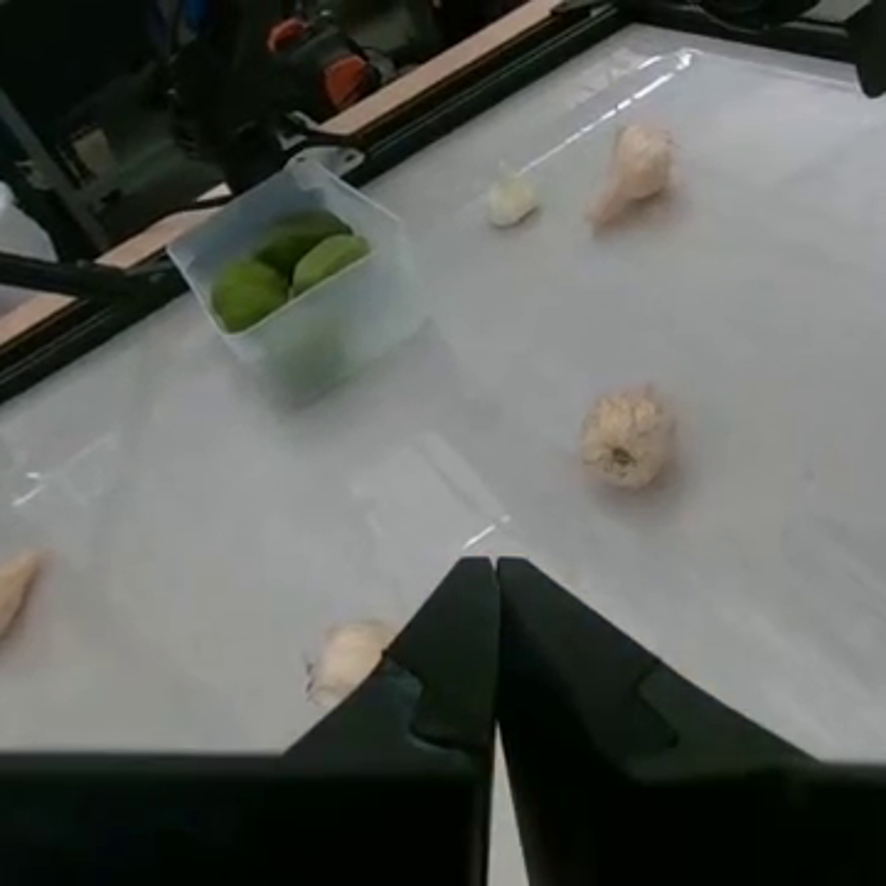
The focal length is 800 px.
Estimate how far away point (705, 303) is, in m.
0.424
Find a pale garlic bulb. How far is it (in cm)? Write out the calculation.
Pixel: (643, 148)
Edge pixels: (622, 213), (654, 128)
Span in the image = √((654 − 622)² + (213 − 128)²) = 91 px
Physical span ≈ 5.3 cm
Depth = focal length × physical span / span in the image = 800 × 5.3 / 91 = 46.6 cm
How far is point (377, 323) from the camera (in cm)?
48.3
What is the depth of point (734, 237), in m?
0.453
